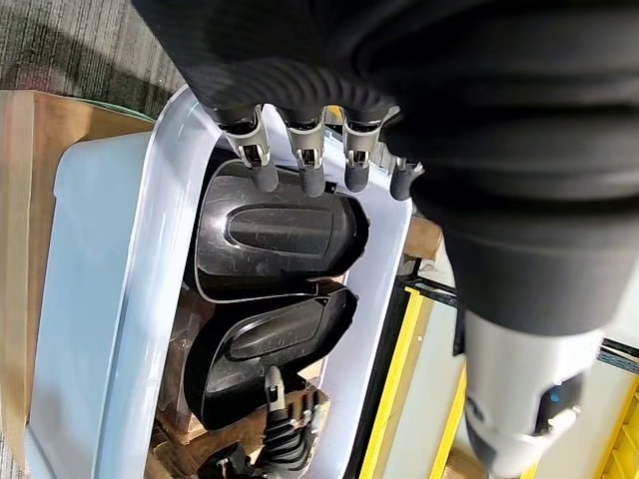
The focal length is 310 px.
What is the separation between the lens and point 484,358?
0.220 ft

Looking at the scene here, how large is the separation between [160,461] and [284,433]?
0.489ft

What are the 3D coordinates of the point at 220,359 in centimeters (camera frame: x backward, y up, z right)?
(-35.3, -11.5, -12.0)

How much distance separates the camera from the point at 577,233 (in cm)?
4.7

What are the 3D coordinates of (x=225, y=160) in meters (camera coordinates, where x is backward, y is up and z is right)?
(-0.267, 0.084, -0.086)

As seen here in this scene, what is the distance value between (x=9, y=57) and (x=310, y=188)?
553 mm

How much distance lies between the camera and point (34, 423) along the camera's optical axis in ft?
1.127

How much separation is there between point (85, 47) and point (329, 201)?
465 millimetres

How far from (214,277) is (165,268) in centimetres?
13.4

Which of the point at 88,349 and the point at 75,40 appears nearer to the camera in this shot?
the point at 88,349

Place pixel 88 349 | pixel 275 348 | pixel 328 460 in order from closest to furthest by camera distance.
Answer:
pixel 88 349
pixel 275 348
pixel 328 460

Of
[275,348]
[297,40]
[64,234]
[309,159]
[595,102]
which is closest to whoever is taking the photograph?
[595,102]

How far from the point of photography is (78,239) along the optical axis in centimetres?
29.7

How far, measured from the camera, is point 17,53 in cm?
43.0

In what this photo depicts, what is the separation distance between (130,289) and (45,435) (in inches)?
10.78

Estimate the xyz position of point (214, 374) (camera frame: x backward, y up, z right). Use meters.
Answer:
(-0.352, -0.131, -0.126)

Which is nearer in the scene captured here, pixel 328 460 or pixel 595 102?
pixel 595 102

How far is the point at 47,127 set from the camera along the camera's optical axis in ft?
1.076

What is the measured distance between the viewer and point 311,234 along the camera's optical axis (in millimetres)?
402

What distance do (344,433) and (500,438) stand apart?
558 millimetres

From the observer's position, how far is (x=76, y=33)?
0.471 m

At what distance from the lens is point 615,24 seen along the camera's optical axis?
0.114ft

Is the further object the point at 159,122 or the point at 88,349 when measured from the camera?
the point at 88,349
